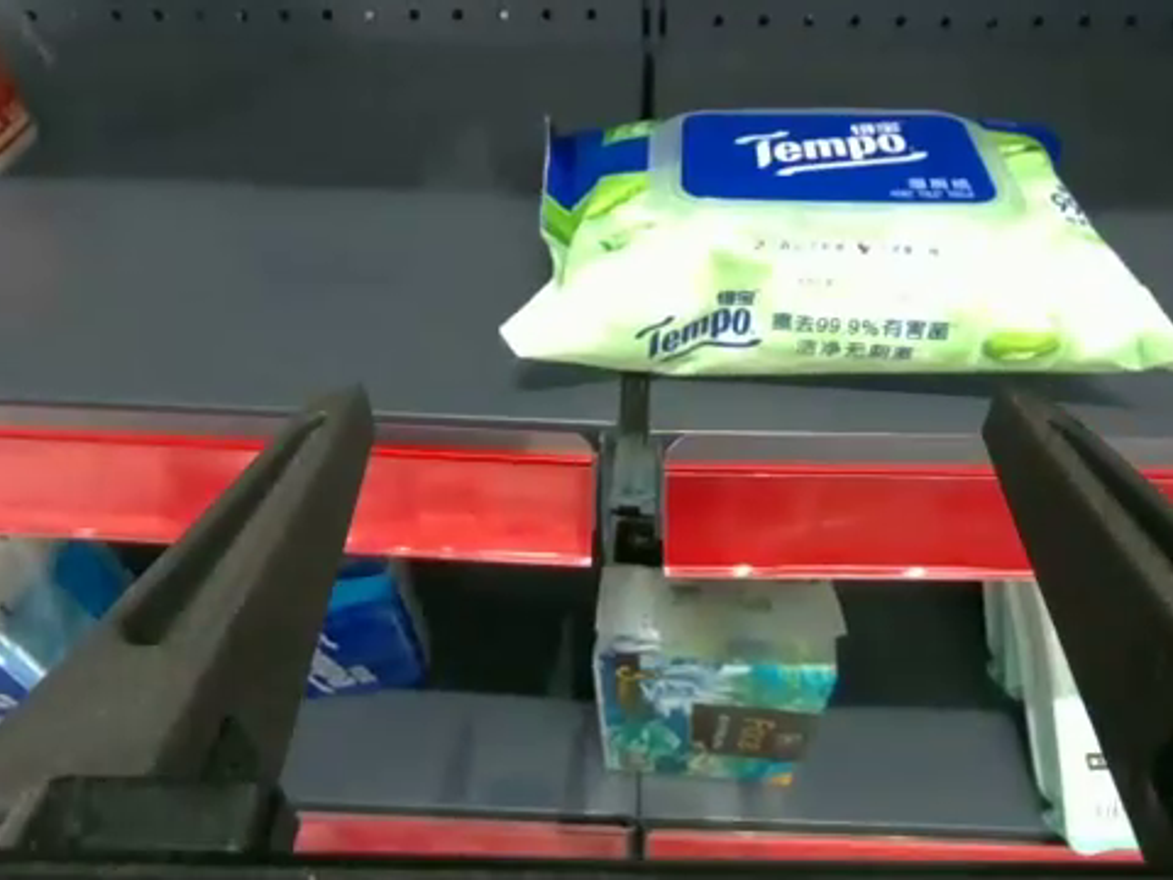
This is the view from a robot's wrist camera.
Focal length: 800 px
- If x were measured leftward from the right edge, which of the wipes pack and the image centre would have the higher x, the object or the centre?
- The centre.
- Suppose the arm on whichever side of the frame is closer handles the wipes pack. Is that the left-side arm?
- No.
